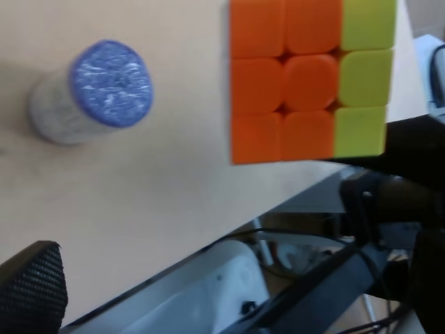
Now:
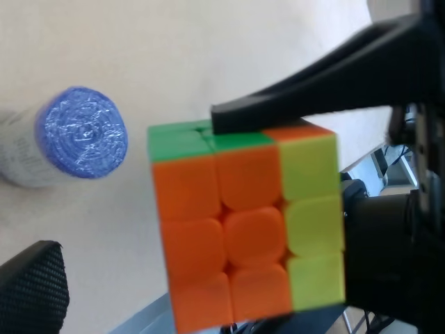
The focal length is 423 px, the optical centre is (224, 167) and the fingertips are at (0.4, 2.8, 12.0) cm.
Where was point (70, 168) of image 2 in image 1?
[98, 115]
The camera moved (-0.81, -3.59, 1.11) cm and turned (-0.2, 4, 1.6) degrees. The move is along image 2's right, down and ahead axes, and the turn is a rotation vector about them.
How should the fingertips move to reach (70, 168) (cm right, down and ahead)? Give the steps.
In image 1: (98, 115)
Lens distortion: small
Without the rotation = (98, 115) rotated by (0.2, -4, -1.6) degrees = (64, 116)
Parallax in y = 116 - 168 = -52 px
Pixels from centre = 116 - 167 = -51 px
Depth = (focal length * move down - pixels from centre * move ahead) / parallax = (423 * (-3.59) - (-51) * 1.11) / (-52) = (-1518.57 - (-56.61)) / (-52) = -1461.96 / (-52) = 28.1 cm
Right of the camera = (x - centre x) * depth / focal length = (70 - 224) * 28.1 / 423 = -10.2 cm
Down from the camera = (y - centre y) * depth / focal length = (168 - 167) * 28.1 / 423 = 0.1 cm
From the fingertips = (right, down, depth) - fingertips = (-10.2, 0.1, 28.1) - (0.4, 2.8, 12.0) = (-10.6, -2.7, 16.1) cm
Would closing now pinch that exact spot? no
